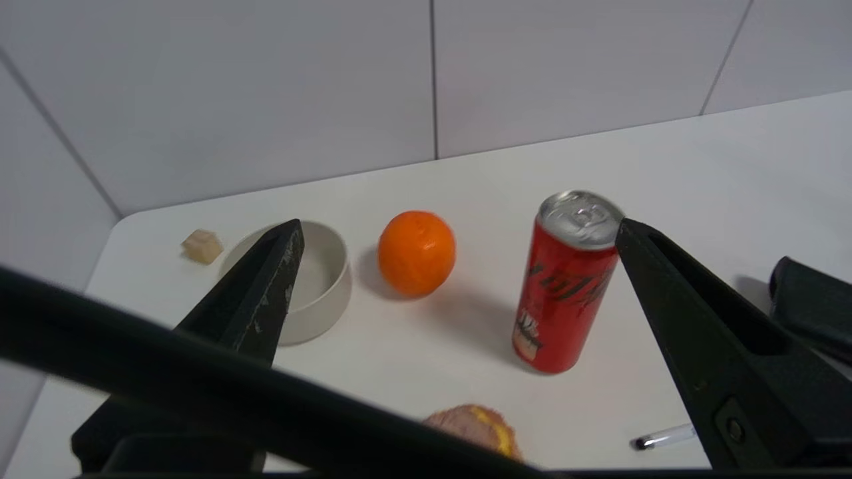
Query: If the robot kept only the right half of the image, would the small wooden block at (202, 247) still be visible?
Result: No
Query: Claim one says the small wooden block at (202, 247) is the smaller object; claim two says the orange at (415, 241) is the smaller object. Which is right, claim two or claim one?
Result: Claim one
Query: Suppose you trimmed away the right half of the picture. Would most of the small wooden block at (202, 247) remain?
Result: Yes
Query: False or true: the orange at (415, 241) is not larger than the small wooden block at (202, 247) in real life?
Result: False
